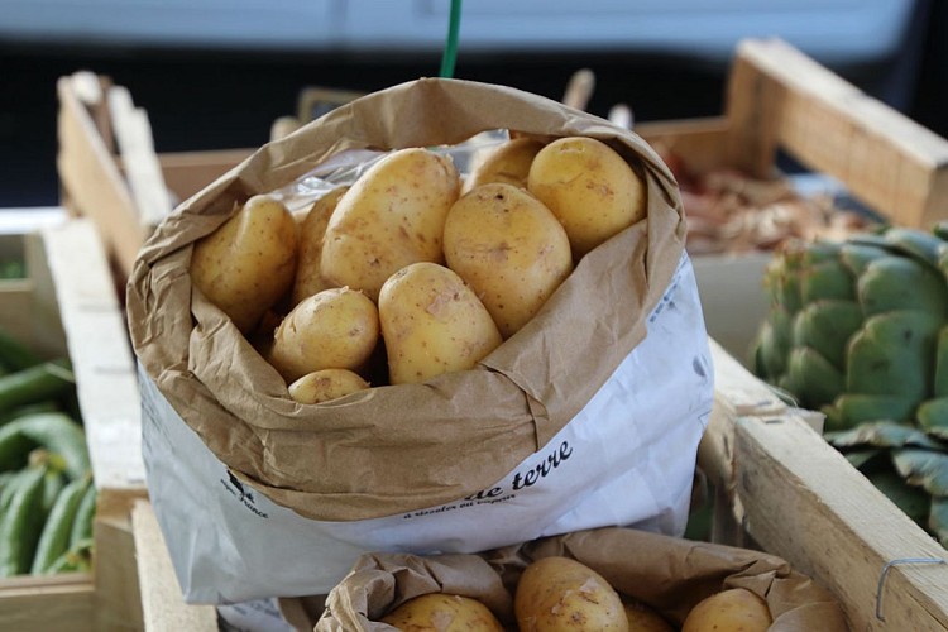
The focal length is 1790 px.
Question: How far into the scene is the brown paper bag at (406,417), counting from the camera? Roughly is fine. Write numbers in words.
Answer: Eighty-one centimetres.

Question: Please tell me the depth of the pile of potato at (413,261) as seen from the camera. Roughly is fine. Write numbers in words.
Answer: Ninety centimetres.

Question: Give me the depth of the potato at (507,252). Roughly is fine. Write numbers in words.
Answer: Eighty-six centimetres.

